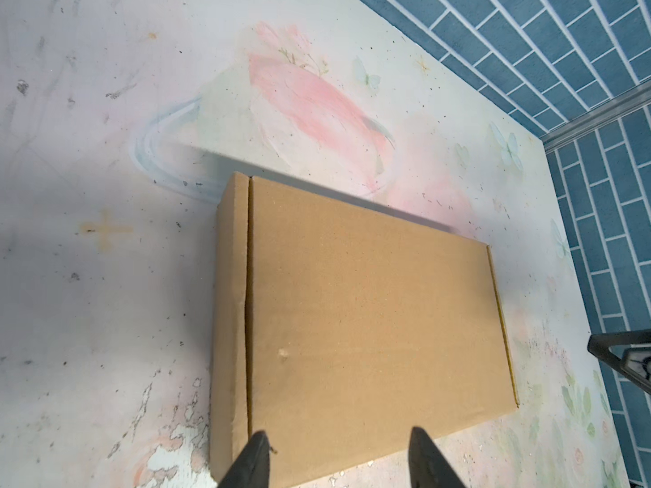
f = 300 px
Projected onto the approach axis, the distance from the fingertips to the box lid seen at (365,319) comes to 111mm.
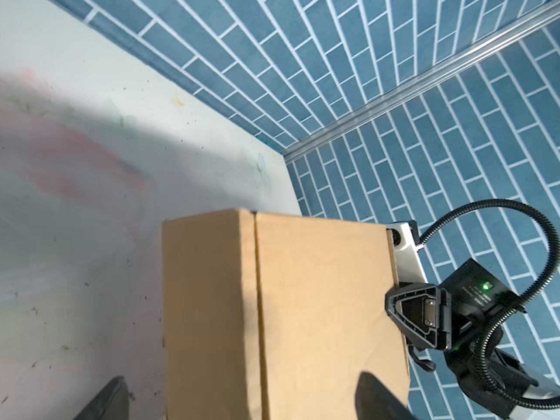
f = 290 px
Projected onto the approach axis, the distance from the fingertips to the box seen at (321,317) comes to 59mm.
